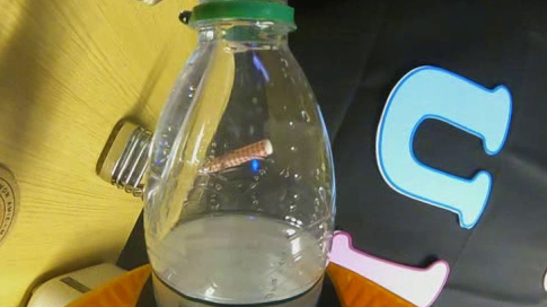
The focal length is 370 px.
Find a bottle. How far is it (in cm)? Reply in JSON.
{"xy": [239, 170], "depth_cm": 9.6}
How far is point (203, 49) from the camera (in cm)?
10.4
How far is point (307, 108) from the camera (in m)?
0.102
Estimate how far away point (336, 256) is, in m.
0.622
